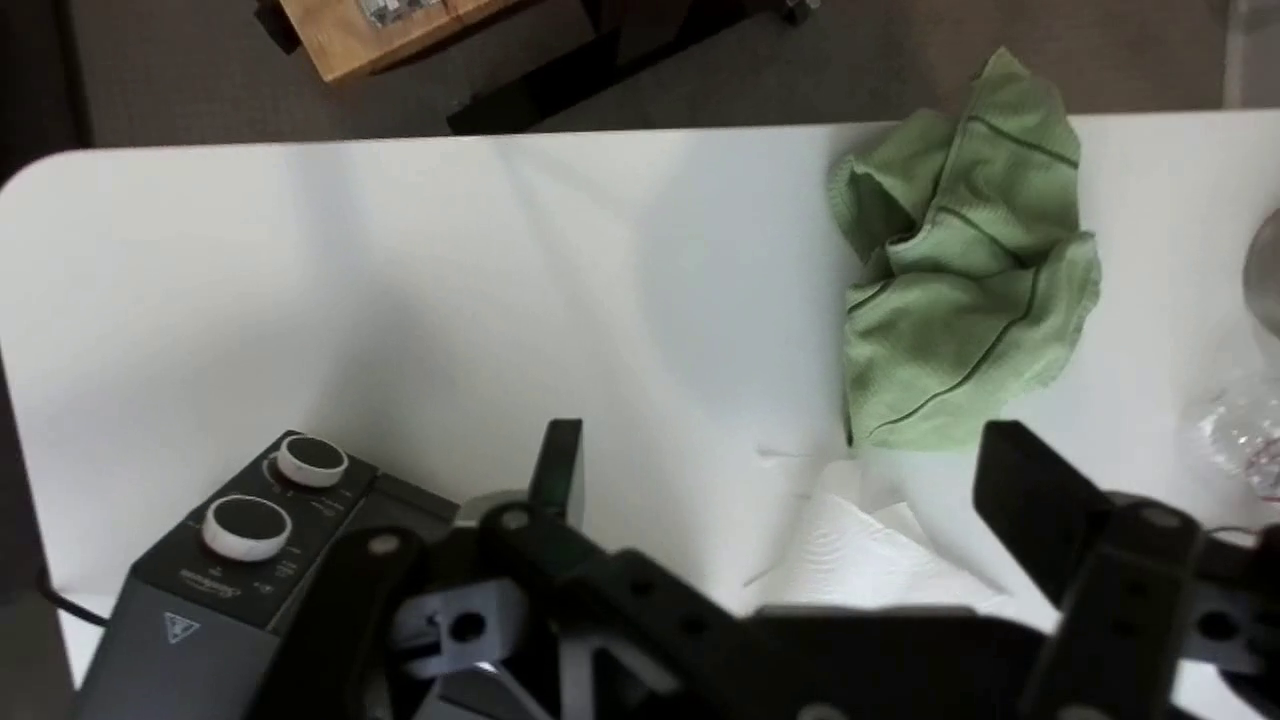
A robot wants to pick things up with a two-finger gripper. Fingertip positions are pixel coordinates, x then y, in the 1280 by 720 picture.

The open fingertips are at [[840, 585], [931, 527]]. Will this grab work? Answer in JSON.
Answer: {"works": false, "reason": "finger_hits_object"}

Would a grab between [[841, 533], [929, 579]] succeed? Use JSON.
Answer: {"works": false, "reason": "finger_hits_object"}

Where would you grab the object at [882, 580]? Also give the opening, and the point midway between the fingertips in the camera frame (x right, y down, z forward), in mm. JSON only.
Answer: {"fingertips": [[796, 504], [904, 516]], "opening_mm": 89, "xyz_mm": [164, 117, 586]}

